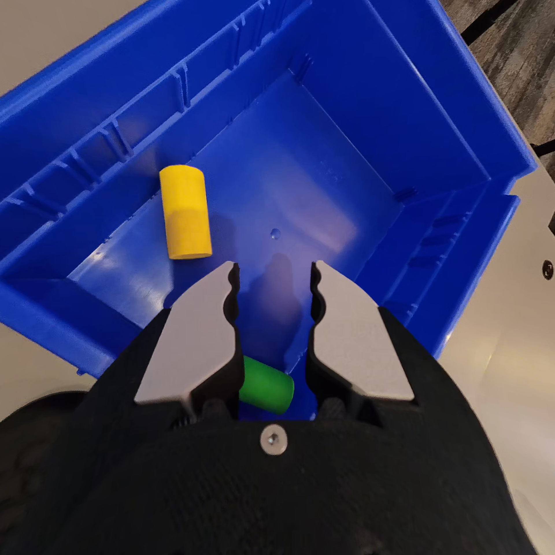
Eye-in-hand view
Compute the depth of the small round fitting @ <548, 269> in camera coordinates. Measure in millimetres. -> 395 millimetres
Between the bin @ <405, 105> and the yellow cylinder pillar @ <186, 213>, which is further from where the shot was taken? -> the bin
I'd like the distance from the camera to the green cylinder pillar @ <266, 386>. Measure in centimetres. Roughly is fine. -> 17 centimetres
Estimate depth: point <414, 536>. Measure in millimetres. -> 38 millimetres
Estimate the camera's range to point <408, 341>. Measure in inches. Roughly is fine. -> 3 inches
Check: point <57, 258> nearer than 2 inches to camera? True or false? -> false
